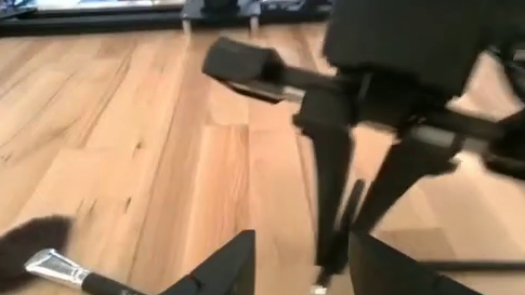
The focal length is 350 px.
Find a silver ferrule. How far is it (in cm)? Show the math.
Position in the image: (48, 265)
Endpoints: (51, 280), (63, 256)
Apparent size = √((63 − 51)² + (280 − 256)²) = 27 px
Physical size ≈ 1.6 cm
Distance = focal length × physical size ÷ apparent size = 350 × 1.6 ÷ 27 = 20.7 cm
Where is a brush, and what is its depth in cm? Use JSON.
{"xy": [22, 255], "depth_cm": 22.9}
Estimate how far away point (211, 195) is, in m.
0.274
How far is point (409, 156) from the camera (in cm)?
15.4
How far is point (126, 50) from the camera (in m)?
0.501
